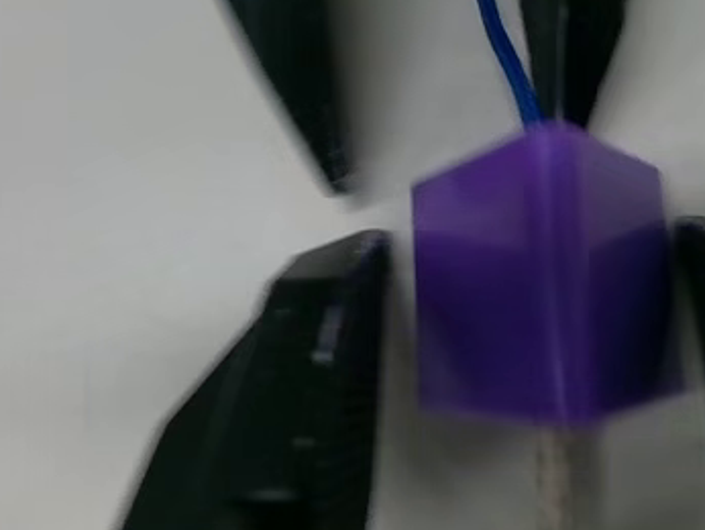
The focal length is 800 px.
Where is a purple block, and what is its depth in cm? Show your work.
Position in the image: (543, 268)
Endpoints: (537, 127), (548, 423)
Size in the image = sqrt((548 - 537)^2 + (423 - 127)^2) = 296 px
Actual size: about 2.8 cm
Distance = focal length * actual size / size in the image = 800 * 2.8 / 296 = 7.6 cm
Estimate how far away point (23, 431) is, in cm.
9.9
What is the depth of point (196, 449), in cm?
6.3
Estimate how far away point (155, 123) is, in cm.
10.6
